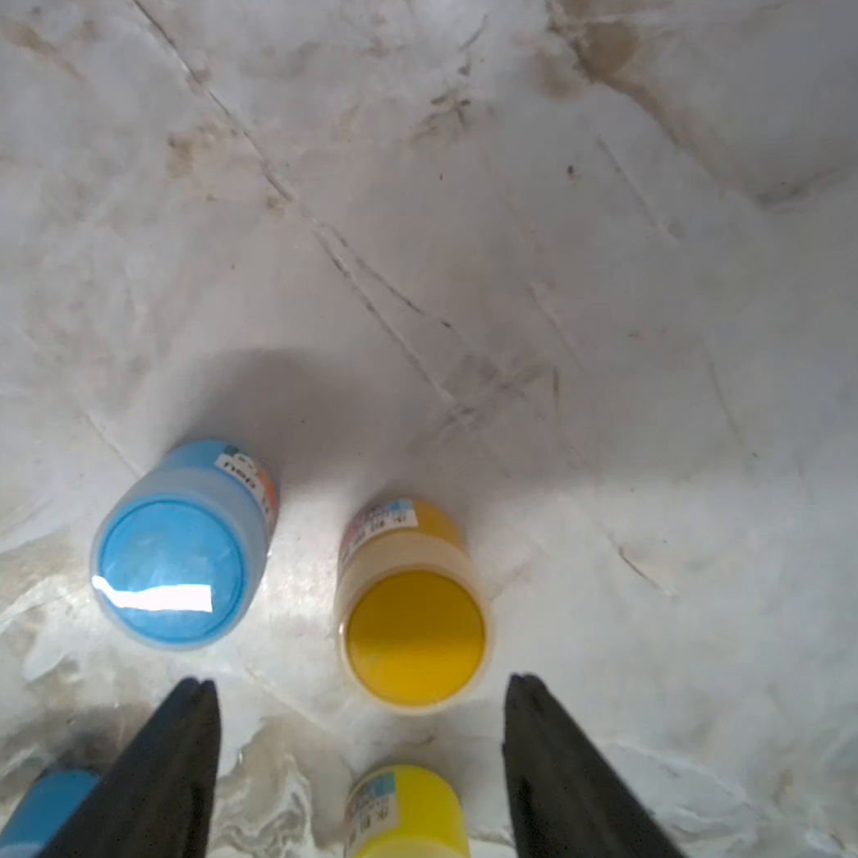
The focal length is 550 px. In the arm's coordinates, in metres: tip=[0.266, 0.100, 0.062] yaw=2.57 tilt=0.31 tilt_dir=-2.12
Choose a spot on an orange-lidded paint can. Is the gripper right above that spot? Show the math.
Orange-lidded paint can: pixel (413, 635)
Going straight down, the gripper lands at: (366, 636)
Error right in the picture ≈ 0.009 m
Error up in the picture ≈ 0.000 m
Picture right, in the arm's axes = (cos(yaw), sin(yaw)) = (cos(2.57), sin(2.57)) = (-0.841, 0.541)
Picture up, in the arm's axes = (-sin(yaw), cos(yaw)) = (-0.541, -0.841)
Move = error right × picture right + error up × picture up = 0.009 × (-0.841, 0.541) + 0.000 × (-0.541, -0.841) = (-0.008, 0.005) m
Goal = tip + move = (0.266, 0.100) + (-0.008, 0.005) = (0.258, 0.105) m
Length of the move = √((-0.008)² + 0.005²) = 0.009 m
Lined up (within 0.02 m)? 0.009 < 0.02, so yes
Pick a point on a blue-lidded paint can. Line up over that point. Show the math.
Blue-lidded paint can: pixel (173, 566)
Going straight down, the gripper lands at: (366, 636)
Error right in the picture ≈ -0.039 m
Error up in the picture ≈ 0.016 m
Picture right, in the arm's axes = (cos(yaw), sin(yaw)) = (cos(2.57), sin(2.57)) = (-0.841, 0.541)
Picture up, in the arm's axes = (-sin(yaw), cos(yaw)) = (-0.541, -0.841)
Move = error right × picture right + error up × picture up = -0.039 × (-0.841, 0.541) + 0.016 × (-0.541, -0.841) = (0.024, -0.035) m
Goal = tip + move = (0.266, 0.100) + (0.024, -0.035) = (0.290, 0.065) m
Length of the move = √(0.024² + (-0.035)²) = 0.042 m
Lined up before the move (within 0.02 m)? 0.042 ≥ 0.02, so no
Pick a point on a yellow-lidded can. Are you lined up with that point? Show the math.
Yellow-lidded can: pixel (404, 827)
Going straight down, the gripper lands at: (366, 636)
Error right in the picture ≈ 0.009 m
Error up in the picture ≈ -0.058 m
Picture right, in the arm's axes = (cos(yaw), sin(yaw)) = (cos(2.57), sin(2.57)) = (-0.841, 0.541)
Picture up, in the arm's axes = (-sin(yaw), cos(yaw)) = (-0.541, -0.841)
Move = error right × picture right + error up × picture up = 0.009 × (-0.841, 0.541) + (-0.058) × (-0.541, -0.841) = (0.024, 0.054) m
Goal = tip + move = (0.266, 0.100) + (0.024, 0.054) = (0.290, 0.154) m
Length of the move = √(0.024² + 0.054²) = 0.059 m
Lined up (within 0.02 m)? 0.059 ≥ 0.02, so no
